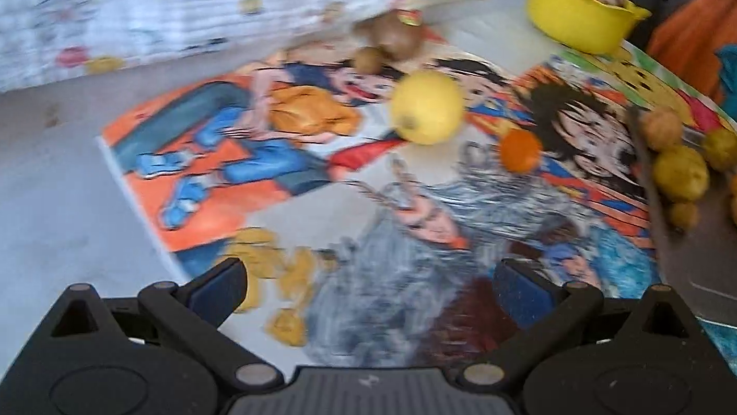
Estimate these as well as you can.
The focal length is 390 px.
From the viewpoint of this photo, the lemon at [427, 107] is 26.0 centimeters away.
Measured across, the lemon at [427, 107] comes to 5.7 centimeters.
